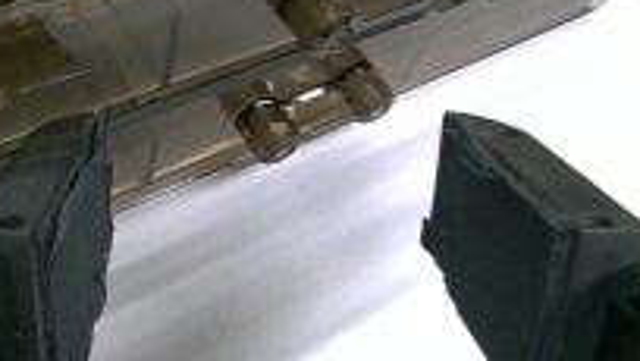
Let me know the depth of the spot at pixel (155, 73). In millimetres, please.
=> 106
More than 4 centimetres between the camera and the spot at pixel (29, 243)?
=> Yes
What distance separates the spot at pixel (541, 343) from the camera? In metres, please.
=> 0.082
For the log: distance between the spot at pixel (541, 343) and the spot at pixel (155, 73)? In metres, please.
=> 0.067
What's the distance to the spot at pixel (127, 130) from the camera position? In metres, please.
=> 0.116
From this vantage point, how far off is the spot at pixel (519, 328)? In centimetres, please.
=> 8.7
